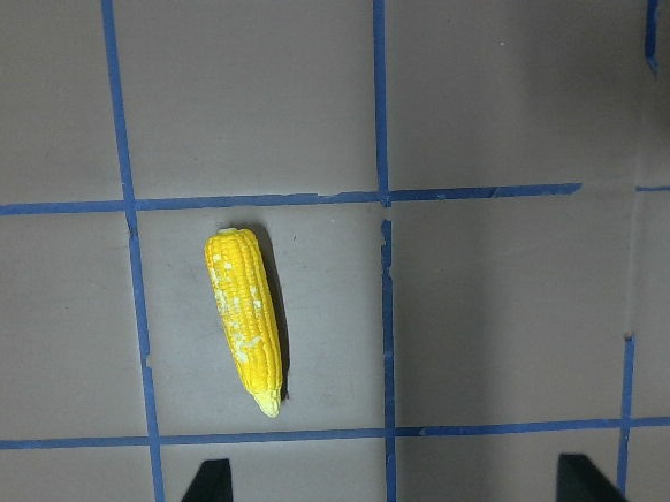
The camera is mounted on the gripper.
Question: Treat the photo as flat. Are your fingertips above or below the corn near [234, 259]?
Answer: Below.

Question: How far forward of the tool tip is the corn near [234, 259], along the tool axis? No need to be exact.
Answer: 31 cm.

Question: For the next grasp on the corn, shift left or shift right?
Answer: Left.

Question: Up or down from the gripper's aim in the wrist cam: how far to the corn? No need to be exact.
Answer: Up by 4 cm.

